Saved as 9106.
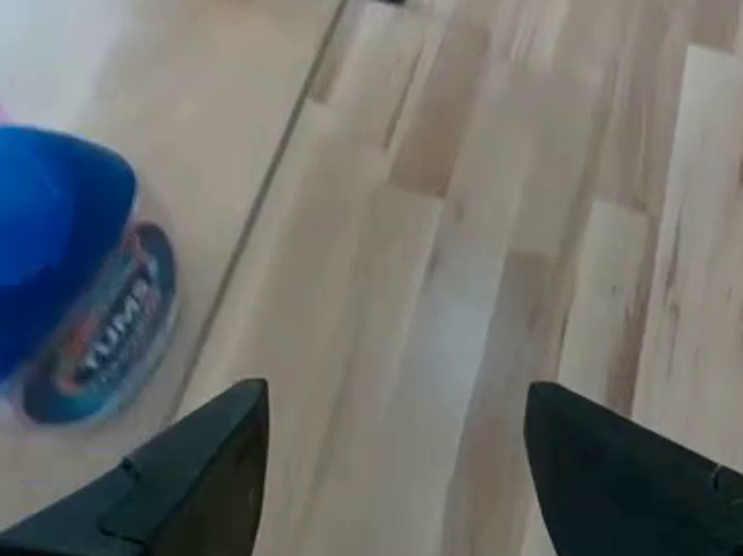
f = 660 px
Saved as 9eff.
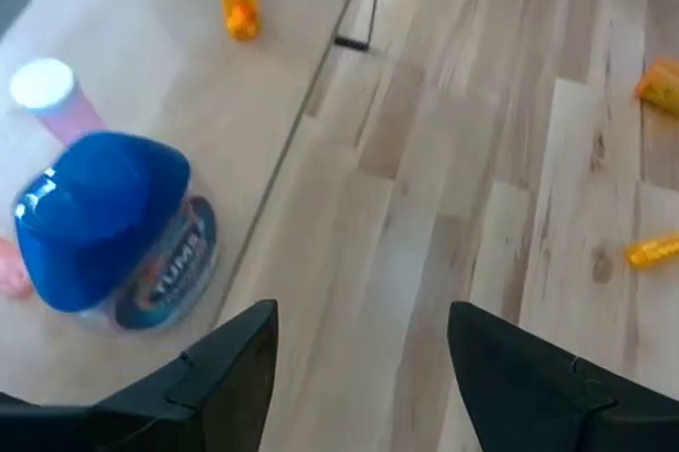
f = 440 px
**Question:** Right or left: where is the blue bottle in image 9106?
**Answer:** left

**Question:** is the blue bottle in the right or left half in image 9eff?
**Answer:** left

